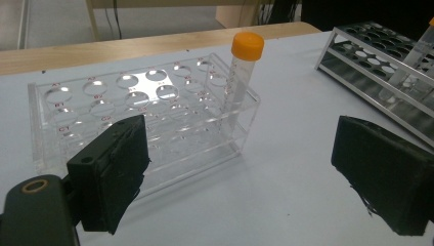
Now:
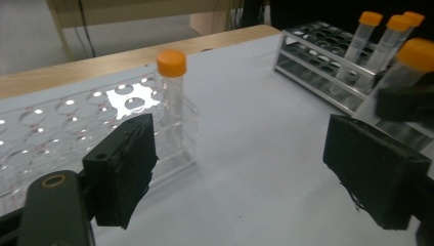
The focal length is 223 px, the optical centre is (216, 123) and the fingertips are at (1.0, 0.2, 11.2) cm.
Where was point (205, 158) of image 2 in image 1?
[251, 151]
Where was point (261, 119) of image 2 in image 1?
[305, 117]
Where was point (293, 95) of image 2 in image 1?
[337, 97]
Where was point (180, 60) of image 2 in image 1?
[259, 44]
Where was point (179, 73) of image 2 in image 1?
[256, 57]
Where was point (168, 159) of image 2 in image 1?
[215, 148]
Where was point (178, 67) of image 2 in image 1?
[256, 50]
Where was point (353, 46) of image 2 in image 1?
[416, 50]
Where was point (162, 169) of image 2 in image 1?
[206, 158]
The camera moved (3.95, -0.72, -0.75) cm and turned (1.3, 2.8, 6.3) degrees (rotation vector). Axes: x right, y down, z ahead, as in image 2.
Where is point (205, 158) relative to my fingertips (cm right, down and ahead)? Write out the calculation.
In image 1: (251, 151)
Lens distortion: small
Corrected for the turn = (251, 151) rotated by (-1.3, -2.8, -6.3) degrees = (243, 153)
Parallax in x = 243 - 205 = 38 px
Pixels from centre = 243 - 216 = 27 px
Depth = (focal length × move right - pixels from centre × move ahead) / parallax = (223 × 3.95 - 27 × (-0.75)) / 38 = (880.85 - (-20.25)) / 38 = 901.1 / 38 = 23.7 cm
Right of the camera = (x - centre x) × depth / focal length = (205 - 216) × 23.7 / 223 = -1.2 cm
Down from the camera = (y - centre y) × depth / focal length = (158 - 123) × 23.7 / 223 = 3.7 cm
Offset = (right, down, depth) - fingertips = (-1.2, 3.7, 23.7) - (1.0, 0.2, 11.2) = (-2.2, 3.5, 12.5) cm
Would closing now pinch that exact spot? no
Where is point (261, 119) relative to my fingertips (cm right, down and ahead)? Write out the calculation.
In image 1: (305, 117)
Lens distortion: small
Corrected for the turn = (305, 117) rotated by (-1.3, -2.8, -6.3) degrees = (292, 113)
Parallax in x = 292 - 261 = 31 px
Pixels from centre = 292 - 216 = 76 px
Depth = (focal length × move right - pixels from centre × move ahead) / parallax = (223 × 3.95 - 76 × (-0.75)) / 31 = (880.85 - (-57)) / 31 = 937.85 / 31 = 30.3 cm
Right of the camera = (x - centre x) × depth / focal length = (261 - 216) × 30.3 / 223 = 6.1 cm
Down from the camera = (y - centre y) × depth / focal length = (119 - 123) × 30.3 / 223 = -0.5 cm
Offset = (right, down, depth) - fingertips = (6.1, -0.5, 30.3) - (1.0, 0.2, 11.2) = (5.1, -0.7, 19.1) cm
Would closing now pinch that exact spot? no
